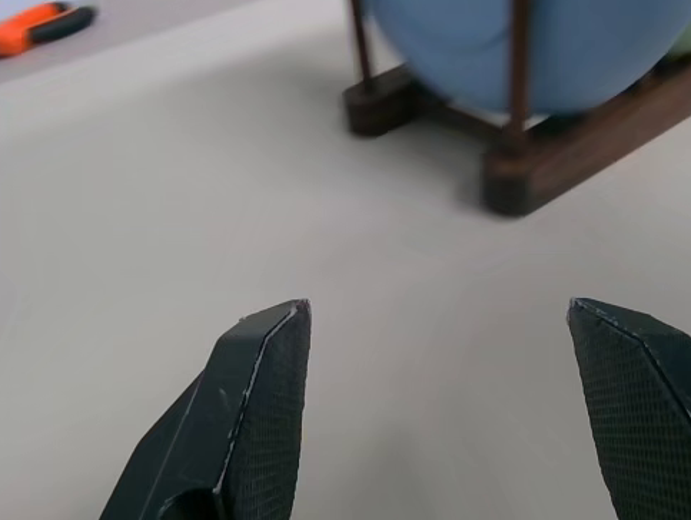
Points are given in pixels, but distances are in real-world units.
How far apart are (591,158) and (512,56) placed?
0.061 meters

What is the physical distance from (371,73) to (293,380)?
0.213m

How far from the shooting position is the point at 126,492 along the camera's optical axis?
0.062 meters

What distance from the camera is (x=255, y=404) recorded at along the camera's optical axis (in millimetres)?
70

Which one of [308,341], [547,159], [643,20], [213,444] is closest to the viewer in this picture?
[213,444]

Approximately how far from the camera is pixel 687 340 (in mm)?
73

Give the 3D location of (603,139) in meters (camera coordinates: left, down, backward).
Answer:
(-0.104, -0.049, -0.220)

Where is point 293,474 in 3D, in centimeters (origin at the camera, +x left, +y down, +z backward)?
(0.8, 3.2, -8.5)

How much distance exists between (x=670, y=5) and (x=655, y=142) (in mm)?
85

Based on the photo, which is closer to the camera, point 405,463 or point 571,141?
point 405,463

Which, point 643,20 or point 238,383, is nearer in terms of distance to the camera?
point 238,383

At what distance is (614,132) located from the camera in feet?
0.731

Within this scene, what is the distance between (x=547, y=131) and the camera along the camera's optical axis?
219 mm

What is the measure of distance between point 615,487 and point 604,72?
0.153 m

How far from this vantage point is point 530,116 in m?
0.215

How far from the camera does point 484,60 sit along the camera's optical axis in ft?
0.674

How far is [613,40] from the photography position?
0.576 ft

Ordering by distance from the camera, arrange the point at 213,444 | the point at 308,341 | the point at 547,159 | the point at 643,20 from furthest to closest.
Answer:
1. the point at 547,159
2. the point at 643,20
3. the point at 308,341
4. the point at 213,444

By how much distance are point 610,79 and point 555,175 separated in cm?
3.9

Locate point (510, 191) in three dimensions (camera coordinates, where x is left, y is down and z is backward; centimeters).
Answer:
(-6.1, -2.5, -20.6)

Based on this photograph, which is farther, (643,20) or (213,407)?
(643,20)

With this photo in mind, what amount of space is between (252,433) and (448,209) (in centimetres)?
16.6

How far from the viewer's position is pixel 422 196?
9.06 inches
